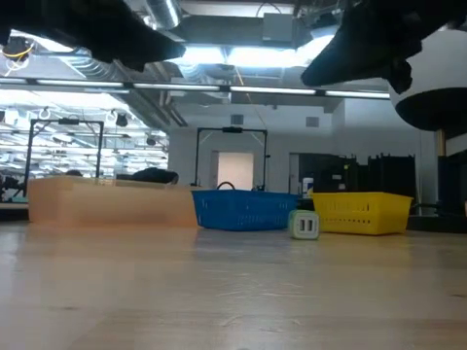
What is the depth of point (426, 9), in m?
0.26
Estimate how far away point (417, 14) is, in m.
0.26
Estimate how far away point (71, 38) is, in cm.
27.8
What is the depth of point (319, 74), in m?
0.30
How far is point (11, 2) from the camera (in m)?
0.33
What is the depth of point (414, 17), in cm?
25.9
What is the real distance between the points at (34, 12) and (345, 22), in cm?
31.4
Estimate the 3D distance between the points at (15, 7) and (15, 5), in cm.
0.2
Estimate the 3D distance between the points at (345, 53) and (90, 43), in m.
0.27
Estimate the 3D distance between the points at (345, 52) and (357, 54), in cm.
1.5
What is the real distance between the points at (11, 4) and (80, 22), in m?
0.09
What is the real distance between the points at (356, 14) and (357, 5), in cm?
0.9
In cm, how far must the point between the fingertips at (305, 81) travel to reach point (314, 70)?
1.5
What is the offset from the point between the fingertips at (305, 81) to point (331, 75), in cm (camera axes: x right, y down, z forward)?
2.1, 0.0, -1.8
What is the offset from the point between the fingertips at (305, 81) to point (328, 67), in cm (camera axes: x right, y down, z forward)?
1.8, -0.7, -2.1
